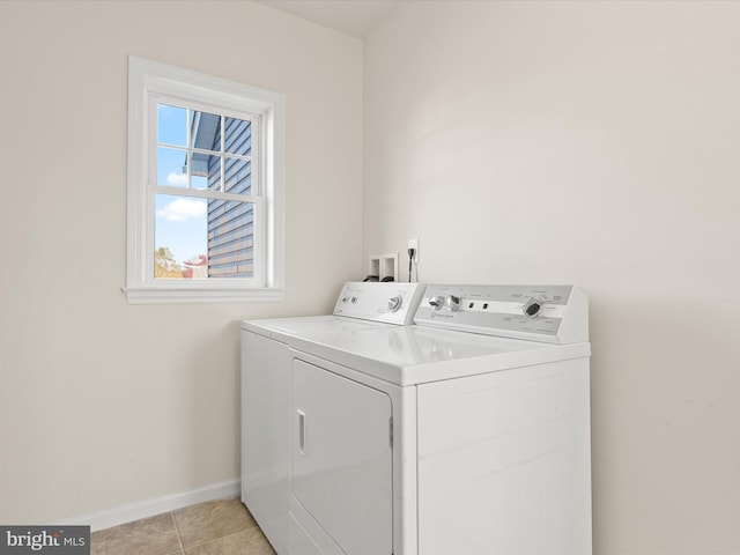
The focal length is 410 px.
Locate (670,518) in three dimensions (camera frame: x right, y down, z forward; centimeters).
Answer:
(86, 69, 117)

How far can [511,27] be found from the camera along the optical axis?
1.64m

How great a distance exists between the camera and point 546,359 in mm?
1193

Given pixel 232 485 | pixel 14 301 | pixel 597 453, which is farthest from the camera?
pixel 232 485

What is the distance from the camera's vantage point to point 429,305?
69.4 inches

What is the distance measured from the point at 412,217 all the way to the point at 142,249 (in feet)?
4.47

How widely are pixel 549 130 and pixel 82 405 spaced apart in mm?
2276

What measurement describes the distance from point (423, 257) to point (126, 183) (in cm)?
147

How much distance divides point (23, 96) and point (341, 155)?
1543 mm

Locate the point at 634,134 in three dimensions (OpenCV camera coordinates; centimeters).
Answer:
(82, -44, 126)

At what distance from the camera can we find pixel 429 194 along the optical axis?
2.05m

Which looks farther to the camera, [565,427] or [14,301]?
[14,301]

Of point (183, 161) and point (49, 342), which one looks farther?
point (183, 161)

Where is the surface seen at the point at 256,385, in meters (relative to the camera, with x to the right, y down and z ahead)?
(-0.52, 0.50, 1.88)

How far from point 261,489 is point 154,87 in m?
2.01

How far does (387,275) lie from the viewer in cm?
236

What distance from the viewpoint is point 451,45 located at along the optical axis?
193 centimetres

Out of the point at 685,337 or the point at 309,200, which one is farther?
the point at 309,200

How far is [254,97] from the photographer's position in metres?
2.26

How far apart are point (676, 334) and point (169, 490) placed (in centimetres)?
224

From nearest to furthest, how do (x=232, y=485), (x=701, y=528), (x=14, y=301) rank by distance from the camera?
(x=701, y=528)
(x=14, y=301)
(x=232, y=485)

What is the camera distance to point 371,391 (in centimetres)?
105

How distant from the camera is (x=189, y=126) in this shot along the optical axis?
2201mm
